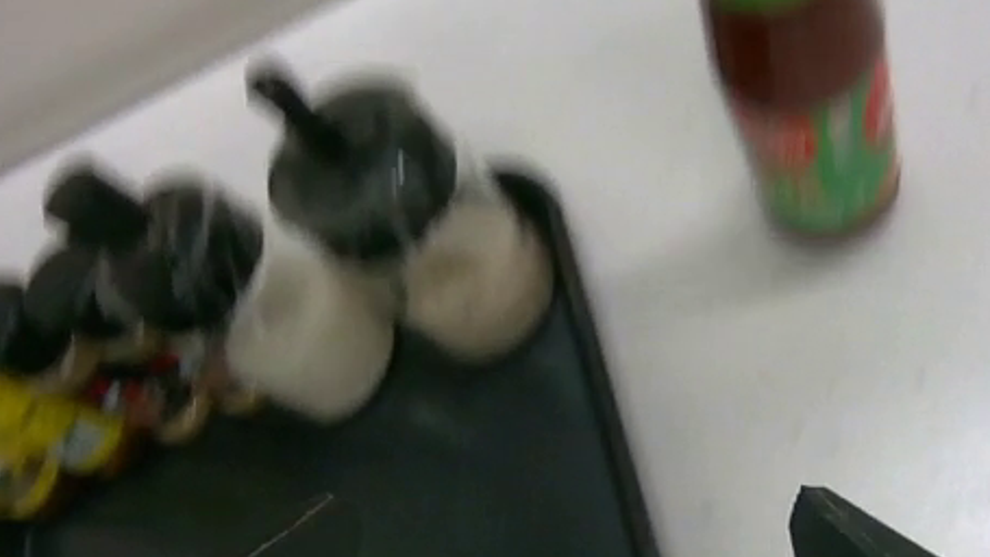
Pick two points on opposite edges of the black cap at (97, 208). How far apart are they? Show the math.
Real span ≈ 2.4 cm
Opposite edges: (67, 239), (118, 188)
Span in pixels = √((118 − 67)² + (239 − 188)²) = 72 px
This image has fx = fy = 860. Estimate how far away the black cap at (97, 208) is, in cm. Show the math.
Depth = focal length × real span ÷ span in pixels = 860 × 2.4 ÷ 72 = 28.7 cm
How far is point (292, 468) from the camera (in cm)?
39.0
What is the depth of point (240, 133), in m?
0.483
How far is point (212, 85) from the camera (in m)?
0.507
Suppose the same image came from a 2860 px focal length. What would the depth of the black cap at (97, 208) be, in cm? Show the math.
Depth = focal length × real span ÷ span in pixels = 2860 × 2.4 ÷ 72 = 95.3 cm
